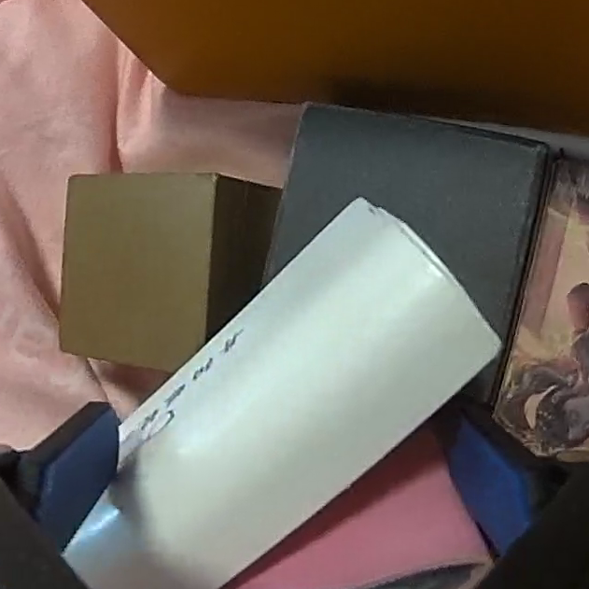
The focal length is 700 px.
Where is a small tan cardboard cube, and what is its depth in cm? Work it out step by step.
Position in the image: (138, 280)
Opposite edges: (160, 372), (175, 173)
Apparent span = √((175 - 160)² + (372 - 173)²) = 200 px
Real span ≈ 5.7 cm
Distance from the camera = focal length × real span / apparent span = 700 × 5.7 / 200 = 19.9 cm
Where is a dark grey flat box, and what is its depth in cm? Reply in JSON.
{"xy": [418, 196], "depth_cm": 18.6}
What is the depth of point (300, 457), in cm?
11.7
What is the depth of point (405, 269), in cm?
11.2
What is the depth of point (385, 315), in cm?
11.2
